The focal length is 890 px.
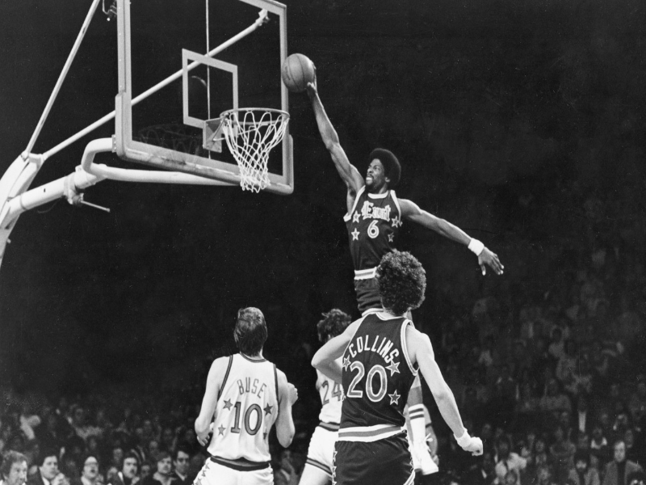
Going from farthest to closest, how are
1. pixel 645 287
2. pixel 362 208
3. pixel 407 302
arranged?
pixel 645 287
pixel 362 208
pixel 407 302

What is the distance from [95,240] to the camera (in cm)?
995

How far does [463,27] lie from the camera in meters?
10.8

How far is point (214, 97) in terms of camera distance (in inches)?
288

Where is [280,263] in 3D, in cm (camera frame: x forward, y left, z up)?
(1025, 49, -24)

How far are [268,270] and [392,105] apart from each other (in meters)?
2.46

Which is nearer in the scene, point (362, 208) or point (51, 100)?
point (362, 208)

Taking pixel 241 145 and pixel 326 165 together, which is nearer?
pixel 241 145

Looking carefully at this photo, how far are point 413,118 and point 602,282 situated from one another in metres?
2.95

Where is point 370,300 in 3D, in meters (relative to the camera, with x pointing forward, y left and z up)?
(6.70, -0.35, -0.43)

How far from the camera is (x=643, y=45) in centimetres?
1082

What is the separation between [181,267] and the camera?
10102mm

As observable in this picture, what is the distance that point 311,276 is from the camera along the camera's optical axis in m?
10.2

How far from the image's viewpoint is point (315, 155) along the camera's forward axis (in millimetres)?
10547

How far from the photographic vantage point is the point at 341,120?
1055cm

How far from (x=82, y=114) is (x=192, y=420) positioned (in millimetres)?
3588

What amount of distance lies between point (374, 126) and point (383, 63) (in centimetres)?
76

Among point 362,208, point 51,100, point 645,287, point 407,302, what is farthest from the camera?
point 645,287

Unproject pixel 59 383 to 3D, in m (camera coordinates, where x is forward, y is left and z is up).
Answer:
(9.52, 2.81, -1.50)

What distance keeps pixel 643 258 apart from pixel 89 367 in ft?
21.3

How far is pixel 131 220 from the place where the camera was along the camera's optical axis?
33.1 ft

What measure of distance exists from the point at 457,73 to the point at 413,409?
18.5 ft

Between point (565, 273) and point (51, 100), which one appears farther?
point (565, 273)
